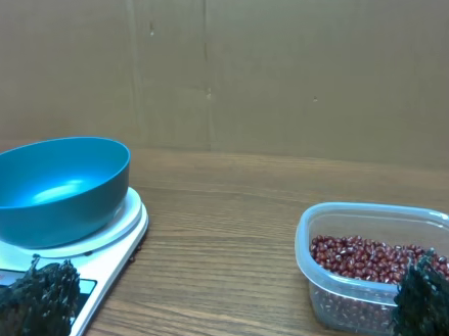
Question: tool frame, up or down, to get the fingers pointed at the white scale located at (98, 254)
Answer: Go down.

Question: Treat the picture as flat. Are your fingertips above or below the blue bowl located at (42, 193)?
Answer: The fingertips appear below the blue bowl located at (42, 193) in the picture.

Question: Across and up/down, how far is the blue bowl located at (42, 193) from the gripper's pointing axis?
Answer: It's 0.250 meters left and 0.139 meters down in the gripper's frame.

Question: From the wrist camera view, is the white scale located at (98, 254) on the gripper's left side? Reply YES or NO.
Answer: YES

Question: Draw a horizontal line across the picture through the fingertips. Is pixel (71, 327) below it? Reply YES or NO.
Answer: YES.

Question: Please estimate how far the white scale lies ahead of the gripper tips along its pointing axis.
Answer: I'd say 0.201 meters.

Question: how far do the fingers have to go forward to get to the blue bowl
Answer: About 0.285 meters.

